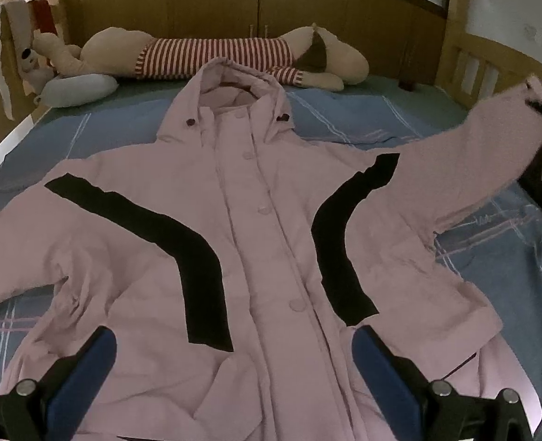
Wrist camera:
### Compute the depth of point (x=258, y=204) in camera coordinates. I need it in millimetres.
371 mm.

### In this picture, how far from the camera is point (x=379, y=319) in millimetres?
262 mm.

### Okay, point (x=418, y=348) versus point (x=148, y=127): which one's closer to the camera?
Point (x=418, y=348).

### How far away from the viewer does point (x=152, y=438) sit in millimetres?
145 mm.

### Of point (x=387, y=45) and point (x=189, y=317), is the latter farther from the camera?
No.

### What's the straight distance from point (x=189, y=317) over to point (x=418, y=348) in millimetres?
217 mm.

